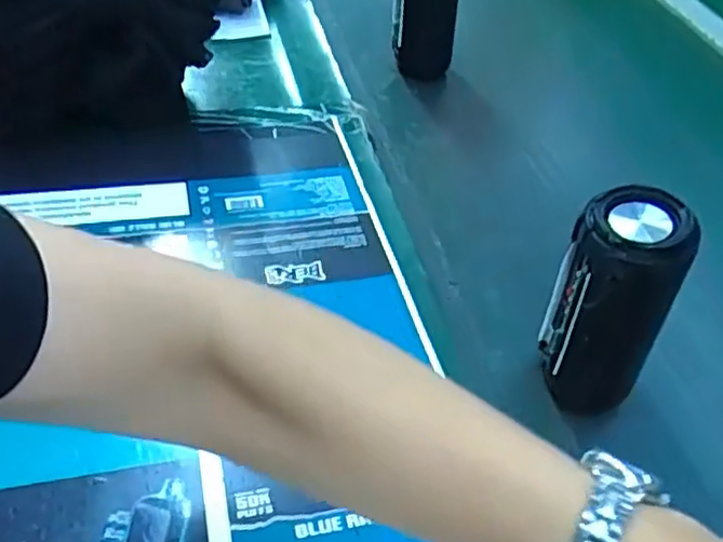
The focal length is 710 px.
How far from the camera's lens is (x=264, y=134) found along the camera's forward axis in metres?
0.628

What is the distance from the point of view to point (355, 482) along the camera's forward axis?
284 mm

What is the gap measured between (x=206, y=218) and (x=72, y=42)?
15.5 centimetres

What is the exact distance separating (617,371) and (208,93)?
434mm

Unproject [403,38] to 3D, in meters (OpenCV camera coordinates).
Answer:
(0.042, -0.233, 0.712)

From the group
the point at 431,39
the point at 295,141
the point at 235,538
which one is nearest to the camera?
the point at 235,538

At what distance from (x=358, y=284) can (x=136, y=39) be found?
0.233m

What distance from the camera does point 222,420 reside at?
286 millimetres

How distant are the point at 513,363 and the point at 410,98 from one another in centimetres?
31.5

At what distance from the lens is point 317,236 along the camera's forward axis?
0.543 metres

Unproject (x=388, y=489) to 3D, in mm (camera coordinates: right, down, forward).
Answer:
(11, 86, 279)

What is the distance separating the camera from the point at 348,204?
569 mm

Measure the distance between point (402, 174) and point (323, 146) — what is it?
2.97 inches

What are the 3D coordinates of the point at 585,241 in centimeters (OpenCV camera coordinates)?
(12.4, -1.6, 39.4)

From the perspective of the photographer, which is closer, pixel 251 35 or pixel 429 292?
pixel 429 292

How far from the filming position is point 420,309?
1.708 feet

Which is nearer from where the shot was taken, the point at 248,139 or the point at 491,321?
the point at 491,321

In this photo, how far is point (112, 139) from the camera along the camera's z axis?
23.65 inches

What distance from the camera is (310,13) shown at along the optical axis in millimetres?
787

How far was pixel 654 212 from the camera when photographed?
0.383 m

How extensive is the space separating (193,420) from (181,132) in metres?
0.376

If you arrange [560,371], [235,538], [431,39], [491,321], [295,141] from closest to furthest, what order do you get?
[235,538], [560,371], [491,321], [295,141], [431,39]

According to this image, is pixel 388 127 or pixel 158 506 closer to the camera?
pixel 158 506
